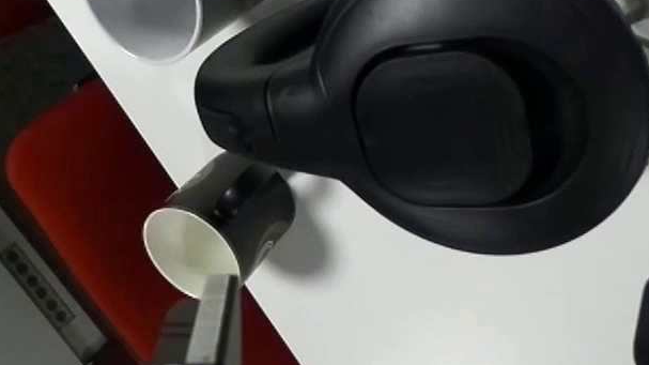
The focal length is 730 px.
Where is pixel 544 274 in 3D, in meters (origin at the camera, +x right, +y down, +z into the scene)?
(0.155, 0.065, 0.522)

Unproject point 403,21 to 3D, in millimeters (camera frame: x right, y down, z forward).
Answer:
(24, -48, 223)

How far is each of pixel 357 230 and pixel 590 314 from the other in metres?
0.181

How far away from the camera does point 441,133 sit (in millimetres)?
231

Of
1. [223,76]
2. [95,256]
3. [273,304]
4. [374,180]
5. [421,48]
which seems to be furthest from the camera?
[95,256]

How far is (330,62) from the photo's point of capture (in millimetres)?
243

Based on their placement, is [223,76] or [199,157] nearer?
[223,76]

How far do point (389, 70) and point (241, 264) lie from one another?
333 mm

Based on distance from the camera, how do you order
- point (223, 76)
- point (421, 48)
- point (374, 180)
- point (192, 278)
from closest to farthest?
point (421, 48) < point (374, 180) < point (223, 76) < point (192, 278)

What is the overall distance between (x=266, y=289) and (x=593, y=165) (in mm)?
482

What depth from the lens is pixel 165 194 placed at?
77.2 centimetres

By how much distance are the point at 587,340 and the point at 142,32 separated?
377 mm

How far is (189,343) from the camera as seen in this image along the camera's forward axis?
13.0cm

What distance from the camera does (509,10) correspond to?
0.685 feet

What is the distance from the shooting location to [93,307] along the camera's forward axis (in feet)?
7.392

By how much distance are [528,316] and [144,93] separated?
1.160 feet

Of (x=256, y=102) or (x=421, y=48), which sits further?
(x=256, y=102)

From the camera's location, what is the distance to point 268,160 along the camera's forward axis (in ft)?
0.933

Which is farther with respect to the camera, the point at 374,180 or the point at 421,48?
the point at 374,180

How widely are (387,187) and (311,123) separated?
35mm

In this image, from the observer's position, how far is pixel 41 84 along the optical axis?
180.1 centimetres

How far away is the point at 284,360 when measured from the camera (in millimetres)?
821

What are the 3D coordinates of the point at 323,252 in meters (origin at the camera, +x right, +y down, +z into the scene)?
(-0.001, 0.059, 0.612)
